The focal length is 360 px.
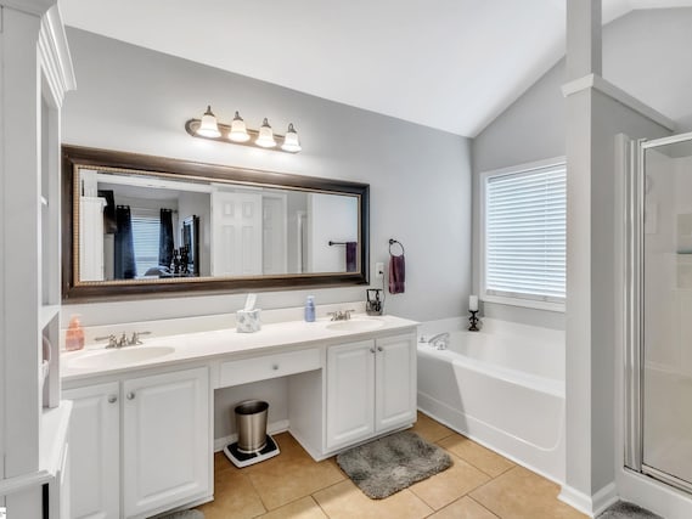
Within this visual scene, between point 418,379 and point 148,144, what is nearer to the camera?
point 148,144

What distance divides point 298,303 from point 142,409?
1.22 m

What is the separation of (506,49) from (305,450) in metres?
3.29

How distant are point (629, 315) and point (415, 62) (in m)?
2.19

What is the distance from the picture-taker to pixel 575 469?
1766 millimetres

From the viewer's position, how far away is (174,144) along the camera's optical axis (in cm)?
225

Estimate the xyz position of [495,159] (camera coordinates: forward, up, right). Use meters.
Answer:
(3.47, 0.98, 1.48)

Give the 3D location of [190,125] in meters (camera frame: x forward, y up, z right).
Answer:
(2.28, 0.83, -0.97)

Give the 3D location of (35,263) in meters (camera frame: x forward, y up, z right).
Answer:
(0.87, -0.01, -0.73)

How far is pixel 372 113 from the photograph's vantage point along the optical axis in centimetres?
302

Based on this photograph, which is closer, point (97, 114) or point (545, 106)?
point (97, 114)

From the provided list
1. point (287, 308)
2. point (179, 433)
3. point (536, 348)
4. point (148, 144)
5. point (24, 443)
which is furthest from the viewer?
point (536, 348)

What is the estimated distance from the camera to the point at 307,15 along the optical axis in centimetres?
214

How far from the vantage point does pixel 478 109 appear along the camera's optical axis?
330cm

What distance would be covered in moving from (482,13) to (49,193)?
269 cm

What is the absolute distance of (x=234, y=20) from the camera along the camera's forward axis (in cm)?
210

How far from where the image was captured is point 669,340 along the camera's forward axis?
1.87m

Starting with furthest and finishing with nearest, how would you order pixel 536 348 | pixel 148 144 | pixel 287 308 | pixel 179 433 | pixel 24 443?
pixel 536 348, pixel 287 308, pixel 148 144, pixel 179 433, pixel 24 443

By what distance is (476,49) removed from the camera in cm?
268

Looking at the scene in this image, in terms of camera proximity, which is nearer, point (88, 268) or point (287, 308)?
point (88, 268)

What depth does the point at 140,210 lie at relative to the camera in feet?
7.15

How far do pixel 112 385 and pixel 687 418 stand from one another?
2.88 m

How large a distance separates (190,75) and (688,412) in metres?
3.46
